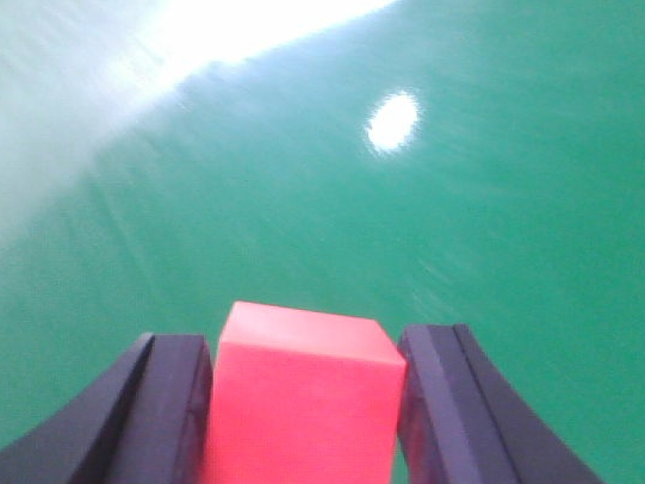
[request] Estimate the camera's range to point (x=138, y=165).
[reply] ~0.356 m
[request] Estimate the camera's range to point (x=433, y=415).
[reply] ~0.092 m
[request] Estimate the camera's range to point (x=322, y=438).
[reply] ~0.110 m
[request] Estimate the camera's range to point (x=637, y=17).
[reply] ~0.380 m
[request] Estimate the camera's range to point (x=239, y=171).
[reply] ~0.356 m
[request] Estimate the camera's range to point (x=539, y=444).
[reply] ~0.085 m
